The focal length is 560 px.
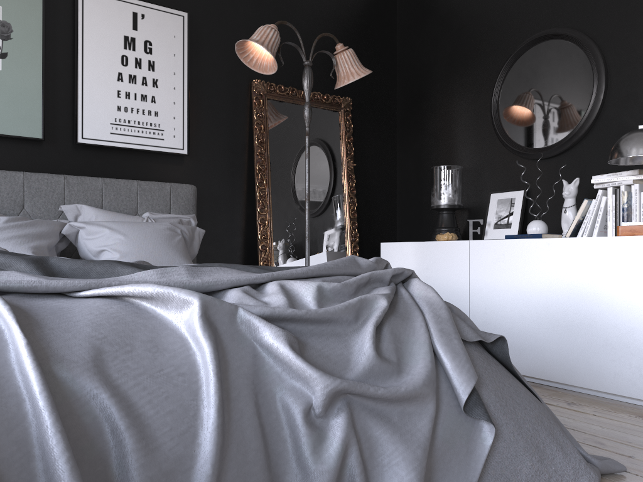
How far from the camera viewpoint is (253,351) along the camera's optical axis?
4.79 ft

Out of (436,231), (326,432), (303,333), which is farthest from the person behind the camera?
(436,231)

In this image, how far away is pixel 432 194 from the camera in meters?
4.57

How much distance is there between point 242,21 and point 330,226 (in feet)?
5.92

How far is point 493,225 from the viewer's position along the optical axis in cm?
431

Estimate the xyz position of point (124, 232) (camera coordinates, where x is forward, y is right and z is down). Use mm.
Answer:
(3250, -1149, -114)

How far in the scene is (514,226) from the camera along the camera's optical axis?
13.6 ft

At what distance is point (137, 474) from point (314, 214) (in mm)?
3641

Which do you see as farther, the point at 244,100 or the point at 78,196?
the point at 244,100

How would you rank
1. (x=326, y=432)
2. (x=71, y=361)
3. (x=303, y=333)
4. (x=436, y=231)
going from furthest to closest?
1. (x=436, y=231)
2. (x=303, y=333)
3. (x=326, y=432)
4. (x=71, y=361)

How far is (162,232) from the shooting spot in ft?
11.1

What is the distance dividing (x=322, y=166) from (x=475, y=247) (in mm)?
1622

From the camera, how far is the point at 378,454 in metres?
1.46

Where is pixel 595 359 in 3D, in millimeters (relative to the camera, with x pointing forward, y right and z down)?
(3046, 1499, 587)

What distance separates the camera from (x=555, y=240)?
325 centimetres

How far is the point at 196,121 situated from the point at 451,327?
3054mm

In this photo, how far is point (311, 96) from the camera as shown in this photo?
4.75m

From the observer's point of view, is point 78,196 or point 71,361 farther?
point 78,196

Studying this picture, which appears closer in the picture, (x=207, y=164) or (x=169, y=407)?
(x=169, y=407)

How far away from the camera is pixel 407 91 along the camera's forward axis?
206 inches

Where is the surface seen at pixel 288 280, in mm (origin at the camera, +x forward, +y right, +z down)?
(1791, -106, 92)

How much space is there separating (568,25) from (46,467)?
163 inches

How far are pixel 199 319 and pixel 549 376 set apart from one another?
2563 mm
